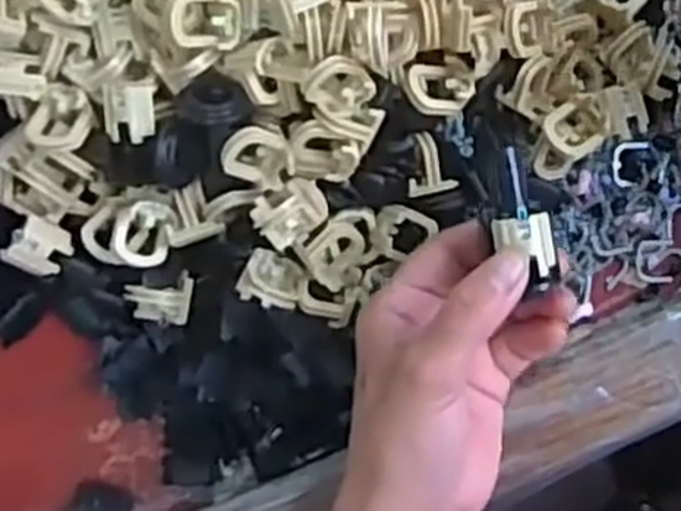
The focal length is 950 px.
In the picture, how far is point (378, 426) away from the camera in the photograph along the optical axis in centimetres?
32.7

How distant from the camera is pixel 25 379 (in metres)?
0.438

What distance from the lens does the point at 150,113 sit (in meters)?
0.381

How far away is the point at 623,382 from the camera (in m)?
0.383

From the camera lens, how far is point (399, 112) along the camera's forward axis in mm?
377

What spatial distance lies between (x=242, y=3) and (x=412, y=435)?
174 mm

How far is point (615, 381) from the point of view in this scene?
38.4 centimetres

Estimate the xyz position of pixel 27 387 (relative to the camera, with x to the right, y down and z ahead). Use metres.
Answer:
(-0.127, 0.055, 0.437)

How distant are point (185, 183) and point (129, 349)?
0.258 ft

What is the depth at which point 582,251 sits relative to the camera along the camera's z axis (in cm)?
39.4

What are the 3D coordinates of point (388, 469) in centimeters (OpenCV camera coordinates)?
(1.8, 7.2, 32.6)

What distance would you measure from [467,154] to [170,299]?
135 millimetres

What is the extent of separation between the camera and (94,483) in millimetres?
432

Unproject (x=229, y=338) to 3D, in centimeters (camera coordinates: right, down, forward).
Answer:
(-4.2, 3.3, 40.3)

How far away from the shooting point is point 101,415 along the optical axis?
1.423ft
